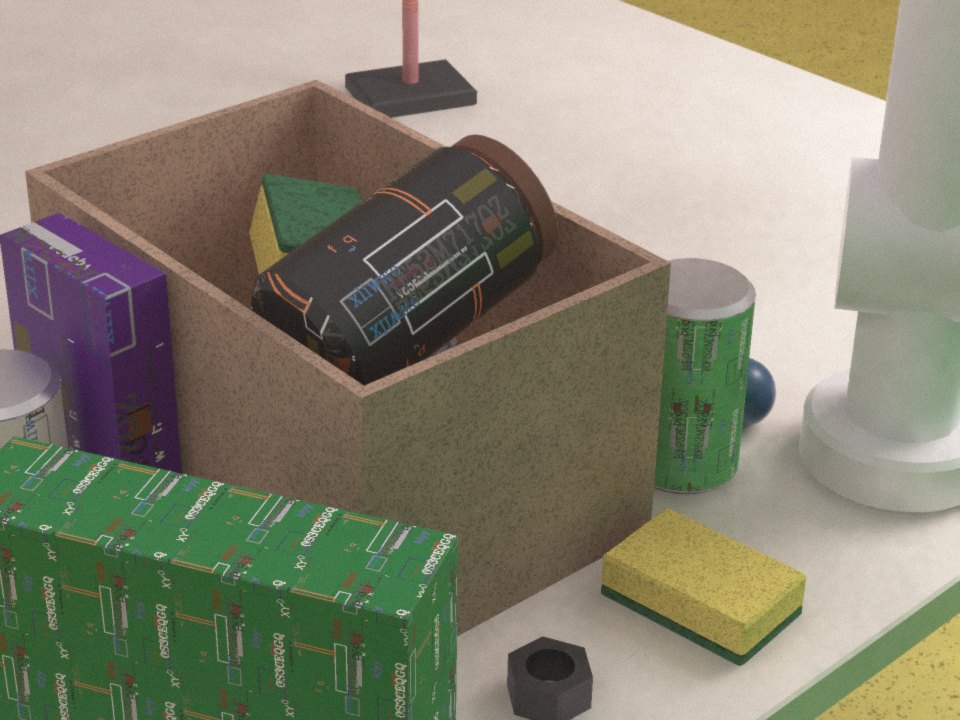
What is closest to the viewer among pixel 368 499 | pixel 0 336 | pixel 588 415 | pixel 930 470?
pixel 368 499

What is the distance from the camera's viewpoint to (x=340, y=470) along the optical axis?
2.991ft

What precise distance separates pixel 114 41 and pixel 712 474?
2.612 ft

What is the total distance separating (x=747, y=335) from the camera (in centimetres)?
106.6

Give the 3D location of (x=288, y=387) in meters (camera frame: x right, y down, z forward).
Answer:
(-0.091, 0.013, 0.923)

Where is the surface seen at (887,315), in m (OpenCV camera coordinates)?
(0.223, -0.024, 1.060)

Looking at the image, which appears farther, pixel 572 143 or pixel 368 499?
pixel 572 143

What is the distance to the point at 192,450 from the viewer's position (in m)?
1.025

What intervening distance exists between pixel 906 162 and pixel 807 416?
17.8cm

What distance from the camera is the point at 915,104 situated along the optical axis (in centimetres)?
98.9

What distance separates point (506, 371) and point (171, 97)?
2.355ft

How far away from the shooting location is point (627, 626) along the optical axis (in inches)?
39.62

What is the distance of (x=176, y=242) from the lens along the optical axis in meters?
1.149

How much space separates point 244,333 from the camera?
938 mm

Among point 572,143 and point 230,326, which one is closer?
point 230,326

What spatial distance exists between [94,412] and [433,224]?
8.16 inches

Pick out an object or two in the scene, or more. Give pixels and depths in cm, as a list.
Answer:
- sponge (703,585): 99.3 cm
- can (703,376): 106.2 cm

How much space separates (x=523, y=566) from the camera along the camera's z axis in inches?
39.79
